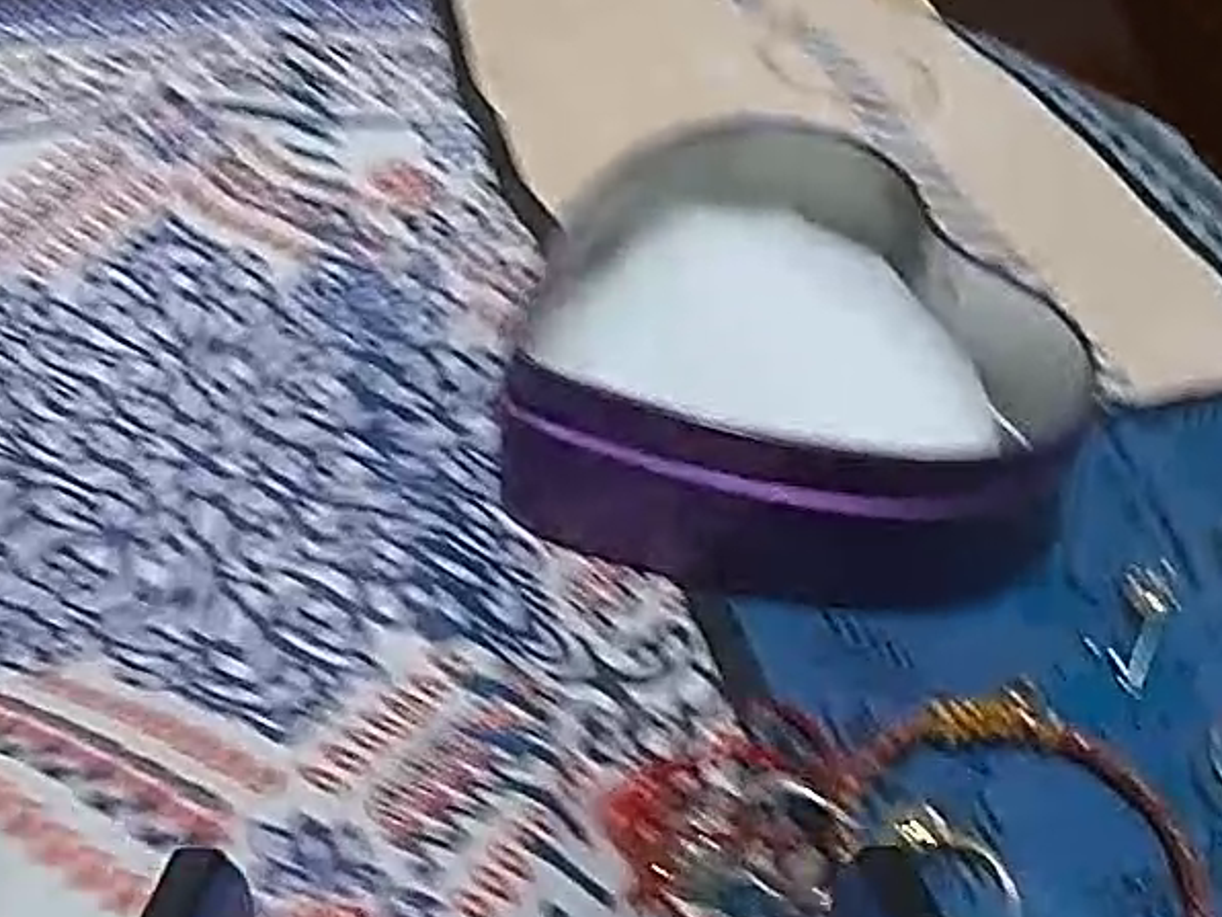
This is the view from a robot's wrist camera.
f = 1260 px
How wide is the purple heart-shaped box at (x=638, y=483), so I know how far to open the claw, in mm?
94 mm
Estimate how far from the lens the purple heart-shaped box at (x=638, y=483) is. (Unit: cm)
19.5 cm
